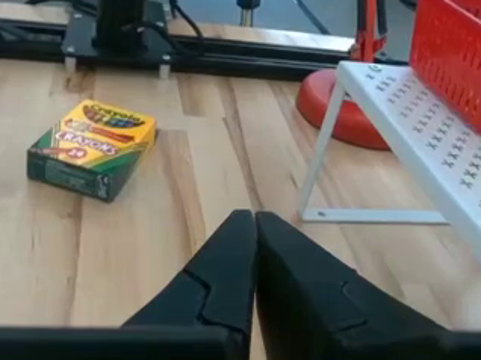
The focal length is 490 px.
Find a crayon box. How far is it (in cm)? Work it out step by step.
Position in the image: (93, 145)
Endpoints: (44, 134), (137, 162)
Apparent size = sqrt((137 - 44)^2 + (162 - 134)^2) = 97 px
Physical size: about 7.9 cm
Distance from the camera = focal length * physical size / apparent size = 490 * 7.9 / 97 = 39.9 cm
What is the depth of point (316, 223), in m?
0.41
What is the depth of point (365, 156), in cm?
51.0
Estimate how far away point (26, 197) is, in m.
0.38
